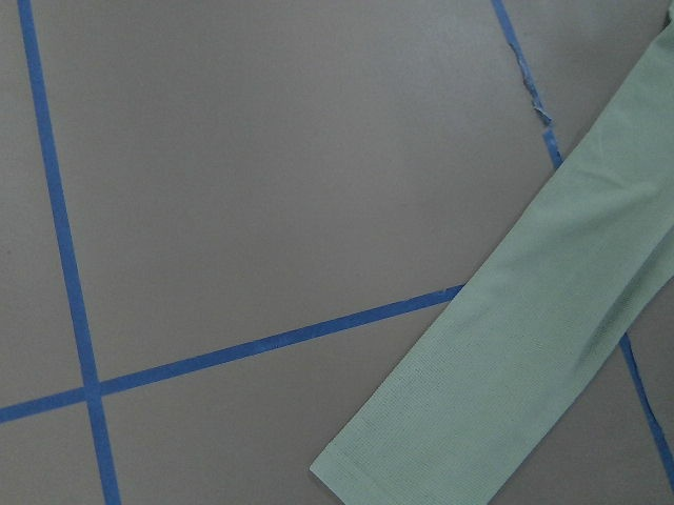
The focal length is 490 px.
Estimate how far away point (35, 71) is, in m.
0.323
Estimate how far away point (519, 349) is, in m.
0.336
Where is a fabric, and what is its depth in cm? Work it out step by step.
Position in the image: (530, 330)
Opposite edges: (494, 252), (613, 347)
Apparent size = √((613 - 494)² + (347 - 252)²) = 152 px
True size ≈ 10.9 cm
Depth = focal length · true size / apparent size = 490 · 10.9 / 152 = 35.1 cm
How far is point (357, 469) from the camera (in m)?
0.308
